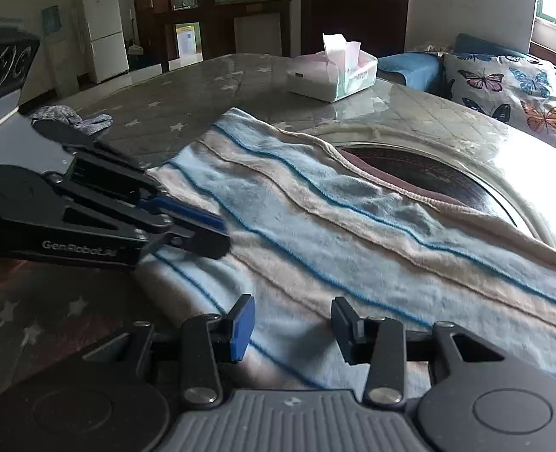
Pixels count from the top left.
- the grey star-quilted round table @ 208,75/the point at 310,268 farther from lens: The grey star-quilted round table @ 208,75.
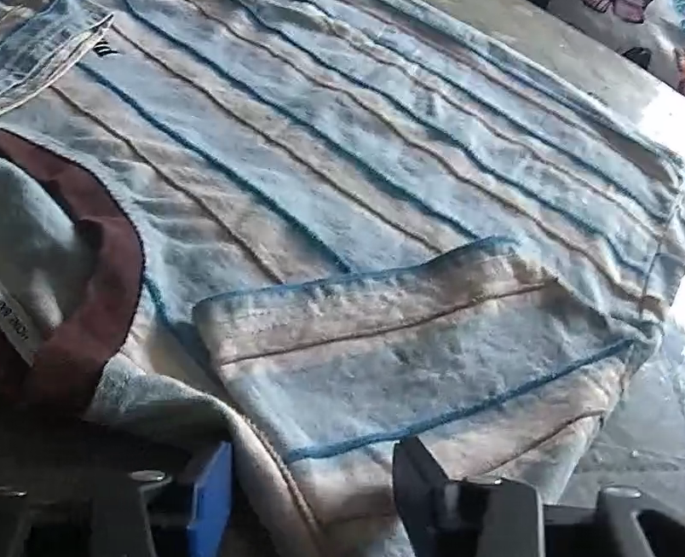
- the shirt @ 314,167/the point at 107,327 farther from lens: The shirt @ 314,167.
